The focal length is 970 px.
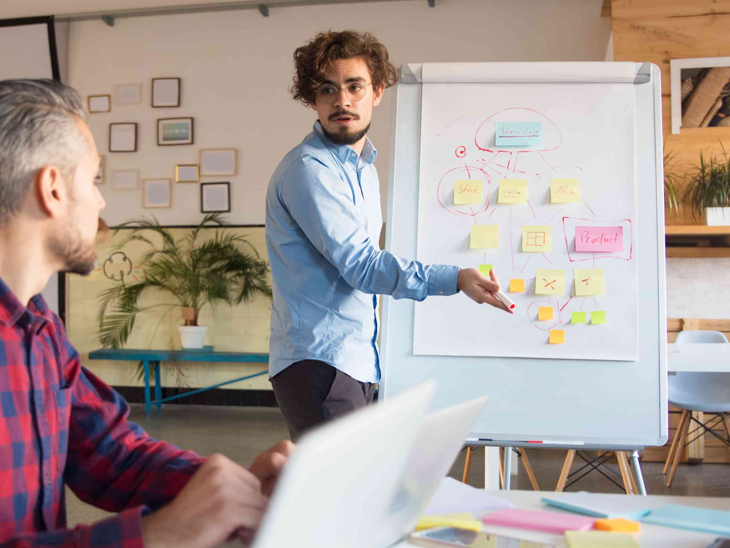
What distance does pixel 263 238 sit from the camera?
7740 millimetres

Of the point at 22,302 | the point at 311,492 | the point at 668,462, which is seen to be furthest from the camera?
the point at 668,462

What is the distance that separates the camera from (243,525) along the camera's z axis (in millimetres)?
1114

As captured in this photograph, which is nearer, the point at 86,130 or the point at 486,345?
the point at 86,130

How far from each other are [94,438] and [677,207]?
505cm

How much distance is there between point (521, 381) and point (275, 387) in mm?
745

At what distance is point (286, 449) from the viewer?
134 cm

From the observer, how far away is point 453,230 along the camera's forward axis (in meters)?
2.99

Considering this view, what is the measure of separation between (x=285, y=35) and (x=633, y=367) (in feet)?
18.0

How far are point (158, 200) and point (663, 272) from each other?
5.69 m

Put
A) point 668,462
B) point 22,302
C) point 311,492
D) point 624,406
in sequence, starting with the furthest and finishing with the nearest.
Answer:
point 668,462
point 624,406
point 22,302
point 311,492

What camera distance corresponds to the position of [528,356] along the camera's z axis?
9.52 feet

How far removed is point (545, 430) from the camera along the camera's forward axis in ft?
9.24

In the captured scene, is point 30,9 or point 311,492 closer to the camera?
point 311,492

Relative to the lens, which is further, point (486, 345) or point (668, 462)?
point (668, 462)

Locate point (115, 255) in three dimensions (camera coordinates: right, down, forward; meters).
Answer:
(-2.07, -0.15, 7.97)

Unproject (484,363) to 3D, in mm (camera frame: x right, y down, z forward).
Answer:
(354, 269, 2918)

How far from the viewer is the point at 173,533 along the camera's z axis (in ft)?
3.55

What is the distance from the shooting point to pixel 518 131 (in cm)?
301

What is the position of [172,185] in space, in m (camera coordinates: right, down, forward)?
(-1.57, -0.72, 7.91)

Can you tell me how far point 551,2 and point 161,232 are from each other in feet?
11.4

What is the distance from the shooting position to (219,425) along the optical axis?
6.79m

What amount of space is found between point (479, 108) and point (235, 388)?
16.9 feet
